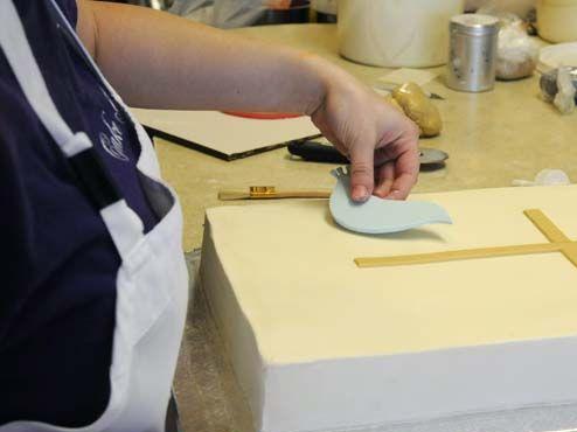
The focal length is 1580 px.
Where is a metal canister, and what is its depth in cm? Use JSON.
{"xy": [472, 53], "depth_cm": 193.8}
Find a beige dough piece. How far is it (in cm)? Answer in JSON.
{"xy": [525, 249], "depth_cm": 132.0}
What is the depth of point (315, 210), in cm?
138.0
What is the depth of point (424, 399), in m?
1.20
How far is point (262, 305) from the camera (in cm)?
122.9
